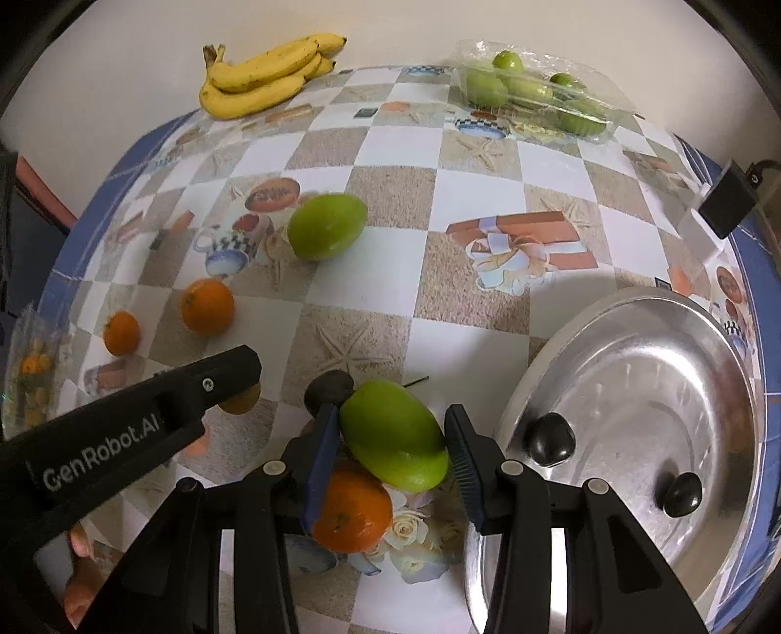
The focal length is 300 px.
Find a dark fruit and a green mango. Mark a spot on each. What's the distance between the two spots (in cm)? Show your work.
Dark fruit: at (328, 388), depth ≈ 13.9 cm
Green mango: at (393, 434), depth ≈ 11.0 cm
Difference across the image ≈ 3.3 cm
Depth difference = 13.9 − 11.0 = 2.9 cm
Total distance = √(difference across the image² + depth difference²) = √(3.3² + 2.9²) = 4.4 cm
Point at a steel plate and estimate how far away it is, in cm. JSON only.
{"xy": [635, 381], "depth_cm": 13.4}
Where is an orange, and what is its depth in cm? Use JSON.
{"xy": [353, 510], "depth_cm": 10.7}
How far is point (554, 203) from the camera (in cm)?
18.1
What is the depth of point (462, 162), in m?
0.201
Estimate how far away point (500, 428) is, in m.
0.111
